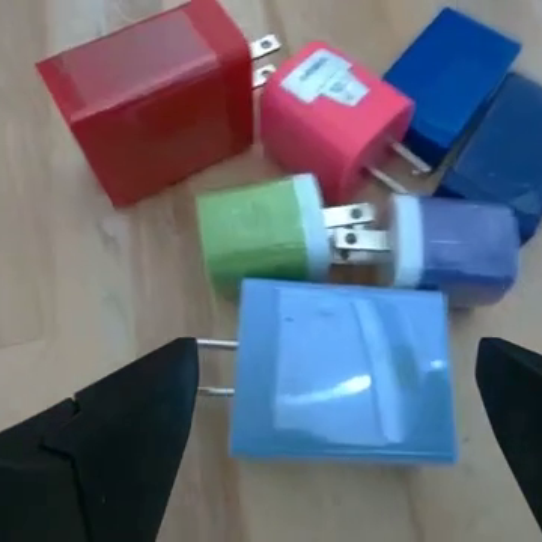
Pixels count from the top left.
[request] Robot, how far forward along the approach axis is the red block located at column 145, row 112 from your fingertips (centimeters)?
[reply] roughly 4.1 cm
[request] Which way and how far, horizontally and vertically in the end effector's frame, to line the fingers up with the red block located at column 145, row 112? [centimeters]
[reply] left: 4.9 cm, up: 5.0 cm
